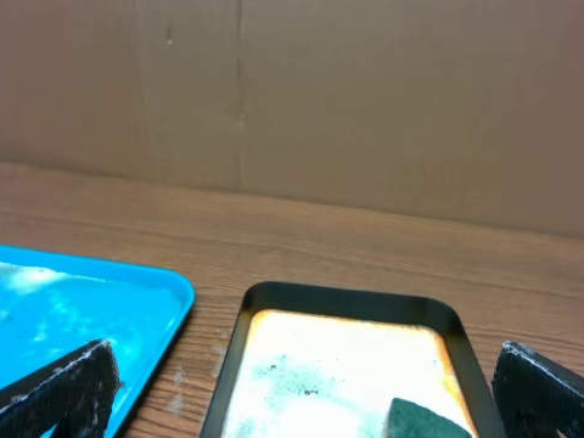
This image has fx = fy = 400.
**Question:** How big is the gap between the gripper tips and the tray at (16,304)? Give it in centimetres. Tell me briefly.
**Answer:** The tray at (16,304) lies roughly 37.6 cm from the fingertips.

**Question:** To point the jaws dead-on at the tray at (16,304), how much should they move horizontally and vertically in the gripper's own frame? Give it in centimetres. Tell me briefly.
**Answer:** Move 26.5 cm left and 15.1 cm down.

